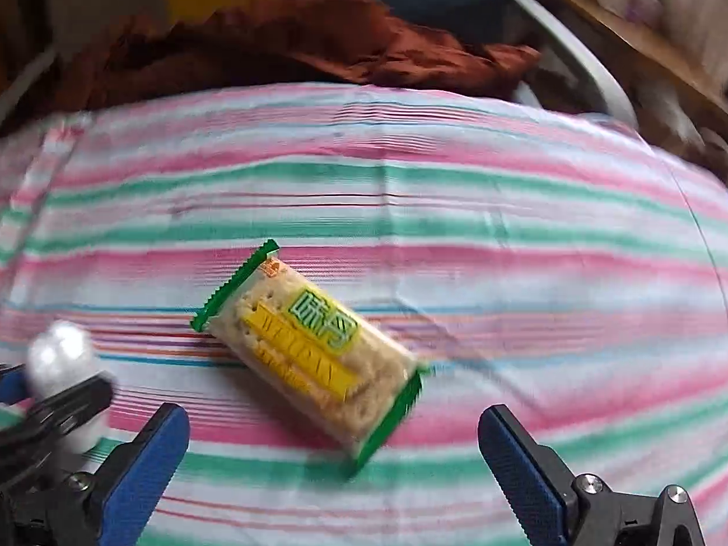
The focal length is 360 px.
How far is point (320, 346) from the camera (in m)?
0.164
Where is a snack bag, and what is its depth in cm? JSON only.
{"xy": [335, 366], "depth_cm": 16.0}
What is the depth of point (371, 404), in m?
0.155
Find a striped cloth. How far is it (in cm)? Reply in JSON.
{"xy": [574, 276], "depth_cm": 19.5}
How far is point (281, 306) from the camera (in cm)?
17.3
